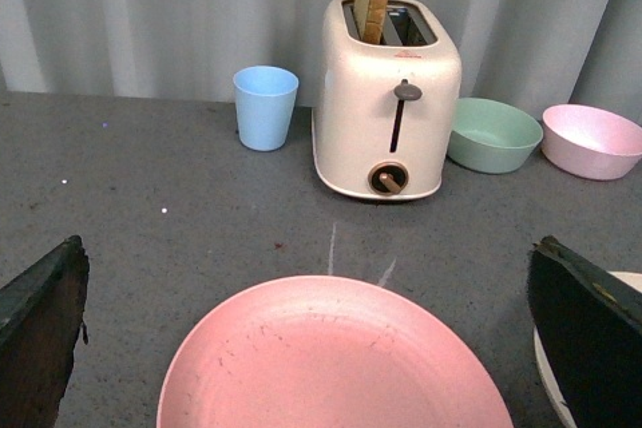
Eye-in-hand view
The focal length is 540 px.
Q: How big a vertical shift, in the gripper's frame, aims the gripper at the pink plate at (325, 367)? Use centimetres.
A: down by 27.9 centimeters
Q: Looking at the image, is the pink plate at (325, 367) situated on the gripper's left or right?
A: right
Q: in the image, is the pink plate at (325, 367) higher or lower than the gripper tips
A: lower
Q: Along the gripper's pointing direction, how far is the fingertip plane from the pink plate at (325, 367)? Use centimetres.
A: 18.7 centimeters
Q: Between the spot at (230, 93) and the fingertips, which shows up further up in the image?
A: the spot at (230, 93)
